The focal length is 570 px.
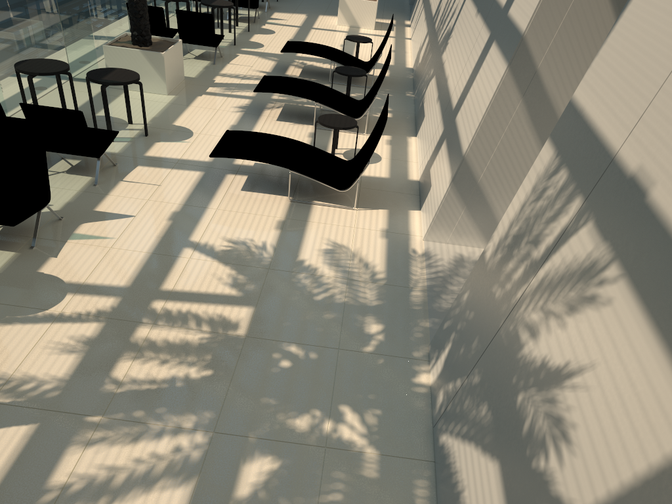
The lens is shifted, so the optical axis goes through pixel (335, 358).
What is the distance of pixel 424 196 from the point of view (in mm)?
7268

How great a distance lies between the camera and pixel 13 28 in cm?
806

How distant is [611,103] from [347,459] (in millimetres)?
2746

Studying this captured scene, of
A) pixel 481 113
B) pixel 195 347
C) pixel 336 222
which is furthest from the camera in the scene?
pixel 336 222

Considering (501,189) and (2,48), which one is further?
(2,48)

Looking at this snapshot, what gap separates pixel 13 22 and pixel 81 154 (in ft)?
9.91

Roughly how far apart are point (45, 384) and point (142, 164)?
417cm

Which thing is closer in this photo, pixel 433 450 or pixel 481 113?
pixel 433 450

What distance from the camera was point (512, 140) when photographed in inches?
230

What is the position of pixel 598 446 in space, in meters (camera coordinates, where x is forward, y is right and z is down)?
(2.39, 1.10, 0.37)

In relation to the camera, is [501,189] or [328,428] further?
[501,189]

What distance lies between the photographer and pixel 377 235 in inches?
262

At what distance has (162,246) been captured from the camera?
6011mm

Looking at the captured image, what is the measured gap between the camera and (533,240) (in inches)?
144

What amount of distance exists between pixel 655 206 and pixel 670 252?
311 mm

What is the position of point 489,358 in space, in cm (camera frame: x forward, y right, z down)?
(377, 101, 0)

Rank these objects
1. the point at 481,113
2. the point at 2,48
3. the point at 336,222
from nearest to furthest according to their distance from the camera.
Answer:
the point at 481,113, the point at 336,222, the point at 2,48

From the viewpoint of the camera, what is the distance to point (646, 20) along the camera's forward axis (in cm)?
309

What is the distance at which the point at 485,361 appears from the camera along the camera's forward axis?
3.81 metres

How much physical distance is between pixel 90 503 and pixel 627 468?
3070 mm

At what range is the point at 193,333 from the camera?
16.4ft

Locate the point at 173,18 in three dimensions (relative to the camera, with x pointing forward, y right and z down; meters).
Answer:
(13.87, -3.94, -8.24)

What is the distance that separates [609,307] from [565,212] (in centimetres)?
95
